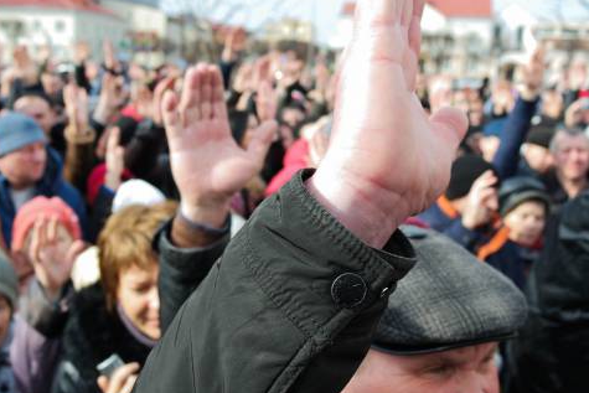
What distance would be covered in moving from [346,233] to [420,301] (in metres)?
0.75

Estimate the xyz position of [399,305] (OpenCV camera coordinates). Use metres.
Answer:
(0.23, 0.23, 1.52)

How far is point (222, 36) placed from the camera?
53.5 feet

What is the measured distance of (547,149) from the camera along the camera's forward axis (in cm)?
643

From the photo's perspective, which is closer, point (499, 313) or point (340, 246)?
point (340, 246)

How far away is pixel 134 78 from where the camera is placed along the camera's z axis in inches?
492

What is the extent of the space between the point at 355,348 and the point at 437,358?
2.39 feet

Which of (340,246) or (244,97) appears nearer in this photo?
(340,246)

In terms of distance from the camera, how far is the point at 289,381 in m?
0.83

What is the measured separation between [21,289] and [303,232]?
2737mm

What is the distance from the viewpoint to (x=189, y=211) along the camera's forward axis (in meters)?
1.79

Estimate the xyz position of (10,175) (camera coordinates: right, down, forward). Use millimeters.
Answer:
(-1785, -132, 4354)

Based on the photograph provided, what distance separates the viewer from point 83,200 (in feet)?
17.7

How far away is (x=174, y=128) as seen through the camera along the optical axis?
196 centimetres

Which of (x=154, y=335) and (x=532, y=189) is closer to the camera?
(x=154, y=335)

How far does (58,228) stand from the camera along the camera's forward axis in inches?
127

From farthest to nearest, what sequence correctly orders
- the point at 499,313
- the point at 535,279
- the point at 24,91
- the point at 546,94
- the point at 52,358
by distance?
the point at 546,94
the point at 24,91
the point at 52,358
the point at 535,279
the point at 499,313

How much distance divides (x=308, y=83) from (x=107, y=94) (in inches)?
371

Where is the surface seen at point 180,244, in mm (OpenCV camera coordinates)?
(-294, 124, 1802)

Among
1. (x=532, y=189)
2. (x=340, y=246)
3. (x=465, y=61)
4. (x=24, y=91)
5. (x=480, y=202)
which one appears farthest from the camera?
(x=465, y=61)

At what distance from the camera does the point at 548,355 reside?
208 centimetres

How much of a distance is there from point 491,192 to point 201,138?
194 centimetres

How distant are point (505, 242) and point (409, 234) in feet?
7.17
